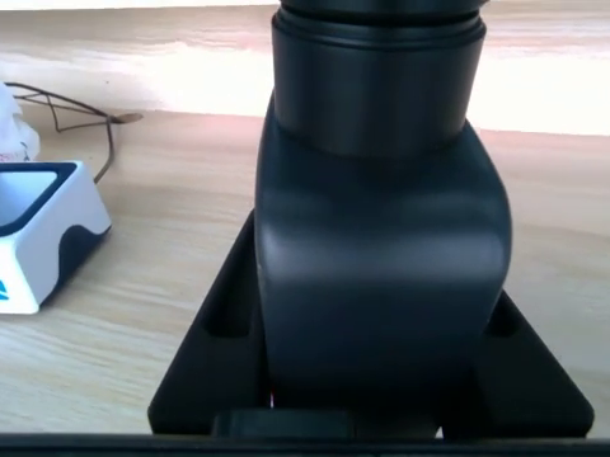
1. Which is nearer to the camera, would you say: the surface at (576,26) or the surface at (350,199)? Use a full sentence.
Of the surface at (350,199) and the surface at (576,26), the one nearer the lens is the surface at (350,199).
2. Is the surface at (449,367) at less than 0.055 meters from the camera? Write 1 for yes and 0 for no.
0
3. I wonder if the surface at (145,116) is further away from the camera than the surface at (146,288). Write 1 for yes and 0 for no.
1
4. Depth of the surface at (566,146) from the viewer? Use a full sentence.
Measured from the camera, the surface at (566,146) is 0.415 meters away.
